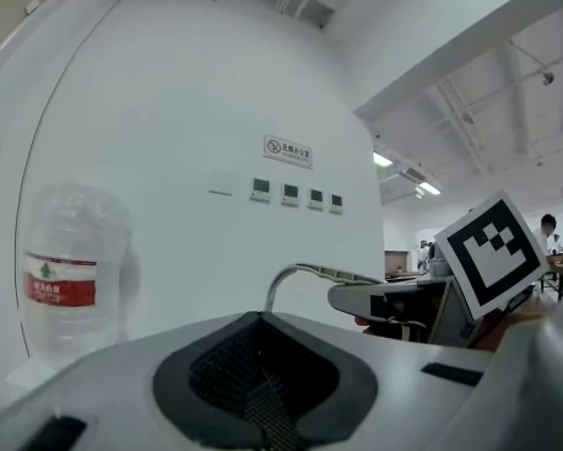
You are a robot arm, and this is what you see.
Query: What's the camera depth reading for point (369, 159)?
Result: Approximately 1115 mm
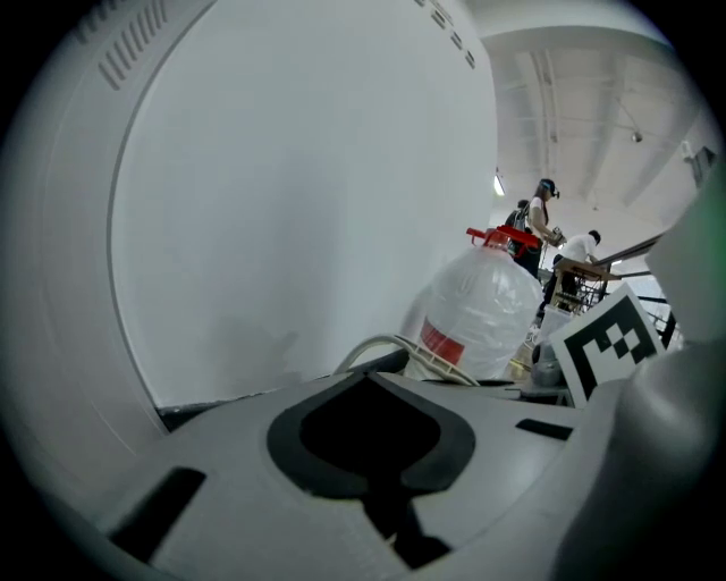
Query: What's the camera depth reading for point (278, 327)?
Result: Approximately 273 mm
